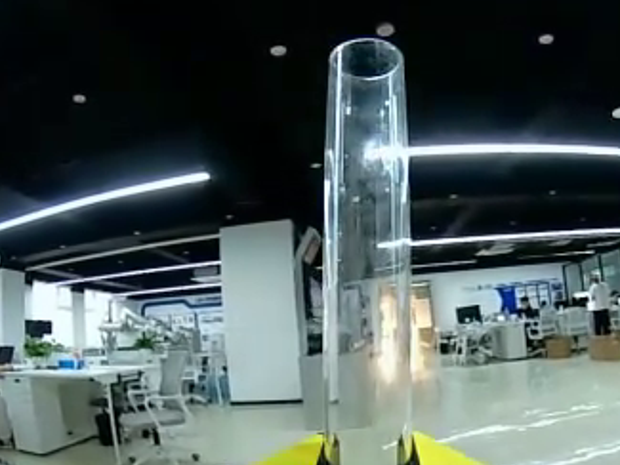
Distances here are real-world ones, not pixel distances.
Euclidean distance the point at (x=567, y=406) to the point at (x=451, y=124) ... 2.873 meters
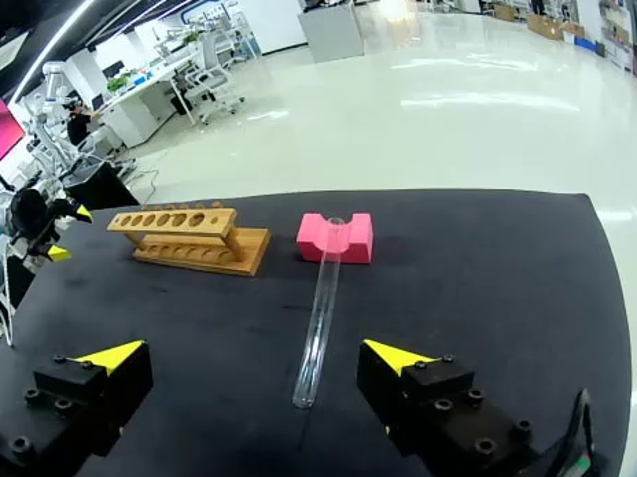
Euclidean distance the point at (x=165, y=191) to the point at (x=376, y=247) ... 2.306 meters
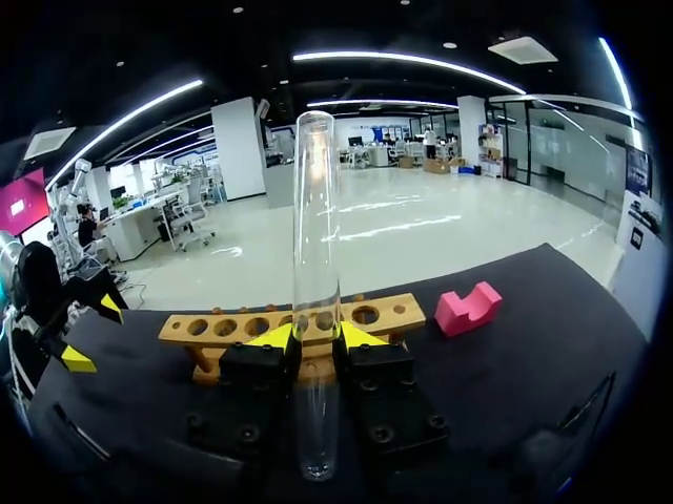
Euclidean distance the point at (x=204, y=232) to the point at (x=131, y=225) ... 1.368 meters
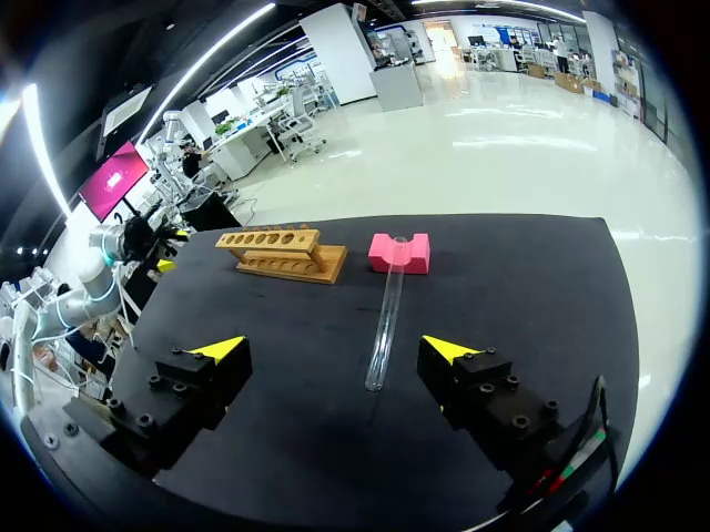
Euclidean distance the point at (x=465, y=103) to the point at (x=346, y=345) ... 3.873 meters
